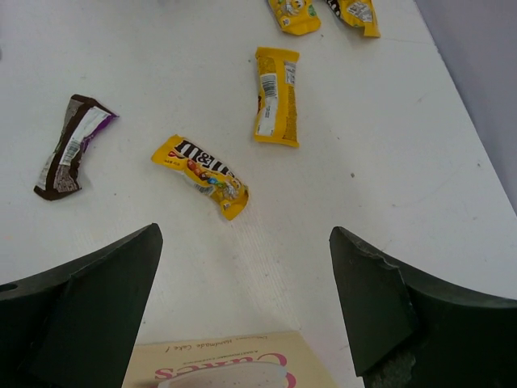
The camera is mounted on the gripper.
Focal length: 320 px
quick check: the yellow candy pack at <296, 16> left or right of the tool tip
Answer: Right
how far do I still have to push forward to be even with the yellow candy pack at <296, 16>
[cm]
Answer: About 38.5 cm
